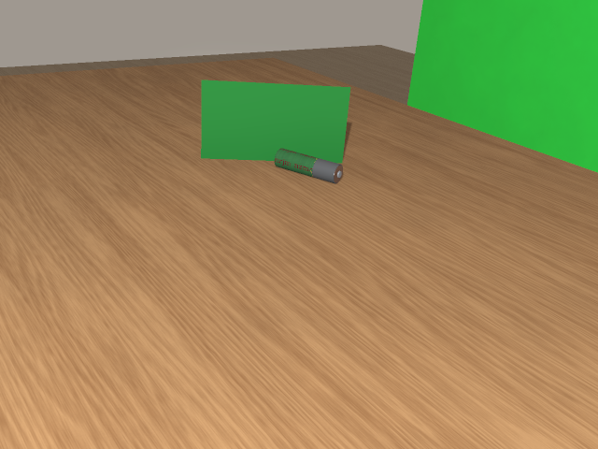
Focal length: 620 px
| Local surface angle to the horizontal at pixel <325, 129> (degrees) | 90 |
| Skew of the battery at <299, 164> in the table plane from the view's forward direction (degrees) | 61 |
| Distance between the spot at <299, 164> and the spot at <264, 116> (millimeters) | 46 |
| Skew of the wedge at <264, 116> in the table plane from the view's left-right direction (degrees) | 6 |
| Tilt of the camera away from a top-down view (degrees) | 64 |
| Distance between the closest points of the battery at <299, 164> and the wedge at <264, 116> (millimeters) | 6 |
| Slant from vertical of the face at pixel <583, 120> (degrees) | 0 |
